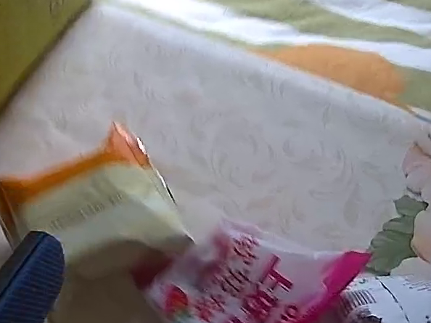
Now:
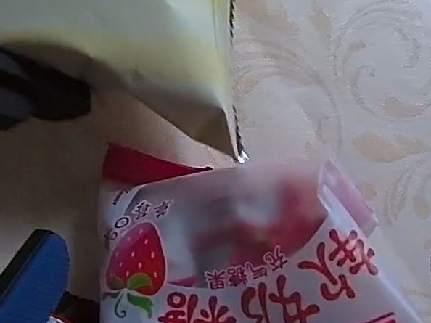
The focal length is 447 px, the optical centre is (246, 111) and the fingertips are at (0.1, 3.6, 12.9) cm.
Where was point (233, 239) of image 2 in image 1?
[207, 270]
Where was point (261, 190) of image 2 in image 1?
[207, 246]
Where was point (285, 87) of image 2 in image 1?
[200, 199]
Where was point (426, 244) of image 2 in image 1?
[311, 232]
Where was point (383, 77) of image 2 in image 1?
[244, 166]
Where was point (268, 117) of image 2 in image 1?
[199, 217]
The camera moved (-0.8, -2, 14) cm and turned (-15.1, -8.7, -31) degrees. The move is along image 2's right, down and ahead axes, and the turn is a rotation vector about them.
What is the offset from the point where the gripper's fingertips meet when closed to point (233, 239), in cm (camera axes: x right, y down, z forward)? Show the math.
Match in image 1: (207, 270)
Lens distortion: small
Corrected for the turn = (207, 270) rotated by (15.1, 8.7, 31) degrees = (231, 128)
Parallax in y = 128 - 239 = -111 px
Pixels from centre = 128 - 111 = 17 px
Depth = (focal length × move down - pixels from centre × move ahead) / parallax = (447 × (-2) - 17 × 14) / (-111) = (-894 - 238) / (-111) = -1132 / (-111) = 10.2 cm
Right of the camera = (x - centre x) × depth / focal length = (233 - 246) × 10.2 / 447 = -0.3 cm
Down from the camera = (y - centre y) × depth / focal length = (239 - 111) × 10.2 / 447 = 2.9 cm
Offset = (right, down, depth) - fingertips = (-0.3, 2.9, 10.2) - (0.1, 3.6, 12.9) = (-0.4, -0.7, -2.7) cm
Is that point where the fingertips would close? maybe
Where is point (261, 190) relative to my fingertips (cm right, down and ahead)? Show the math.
Match in image 1: (207, 246)
Lens distortion: too large to triangulate
Depth by eye ≈ 11.0 cm
Right of the camera = (x - centre x) × depth / focal length = (261 - 246) × 11.0 / 447 = 0.4 cm
Down from the camera = (y - centre y) × depth / focal length = (190 - 111) × 11.0 / 447 = 1.9 cm
Offset = (right, down, depth) - fingertips = (0.4, 1.9, 11.0) - (0.1, 3.6, 12.9) = (0.3, -1.7, -1.9) cm
Is that point where the fingertips would close? no
